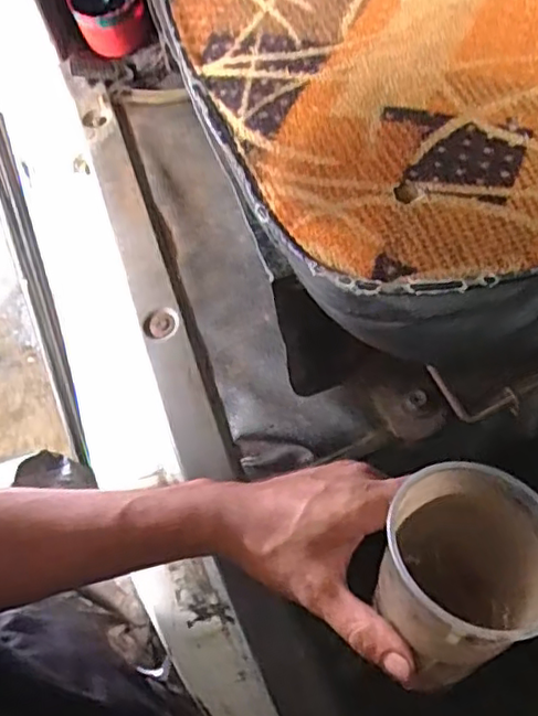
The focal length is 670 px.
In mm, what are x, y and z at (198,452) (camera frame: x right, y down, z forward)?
(-50, 68, 481)

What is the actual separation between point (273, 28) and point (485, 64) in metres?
0.12

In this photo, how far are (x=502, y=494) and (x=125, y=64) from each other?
0.55 metres

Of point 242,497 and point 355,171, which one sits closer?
point 355,171

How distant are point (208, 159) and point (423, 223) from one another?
364 millimetres

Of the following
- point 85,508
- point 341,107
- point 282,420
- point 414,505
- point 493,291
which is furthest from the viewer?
point 282,420

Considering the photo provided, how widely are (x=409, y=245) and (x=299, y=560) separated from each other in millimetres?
198

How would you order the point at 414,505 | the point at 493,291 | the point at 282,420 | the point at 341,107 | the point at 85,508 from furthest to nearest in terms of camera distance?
1. the point at 282,420
2. the point at 85,508
3. the point at 414,505
4. the point at 341,107
5. the point at 493,291

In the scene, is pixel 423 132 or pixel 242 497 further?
pixel 242 497

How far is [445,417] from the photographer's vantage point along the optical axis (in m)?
0.44

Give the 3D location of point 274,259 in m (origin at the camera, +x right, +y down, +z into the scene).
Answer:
(0.003, -0.052, 0.352)

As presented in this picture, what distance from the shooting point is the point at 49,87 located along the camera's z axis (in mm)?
740

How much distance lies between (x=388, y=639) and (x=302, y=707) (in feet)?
0.57

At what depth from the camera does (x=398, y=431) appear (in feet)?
1.46

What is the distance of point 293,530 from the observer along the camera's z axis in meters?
0.39

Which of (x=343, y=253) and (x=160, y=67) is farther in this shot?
(x=160, y=67)

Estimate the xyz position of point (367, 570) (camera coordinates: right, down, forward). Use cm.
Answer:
(5.8, 12.5, 39.1)

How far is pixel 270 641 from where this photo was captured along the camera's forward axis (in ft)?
1.54

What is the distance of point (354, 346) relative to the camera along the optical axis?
41.7cm

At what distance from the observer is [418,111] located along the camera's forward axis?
12.20 inches

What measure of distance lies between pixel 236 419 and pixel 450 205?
24.7 centimetres

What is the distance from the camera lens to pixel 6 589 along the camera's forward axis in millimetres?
406

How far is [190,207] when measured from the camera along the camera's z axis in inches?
22.66
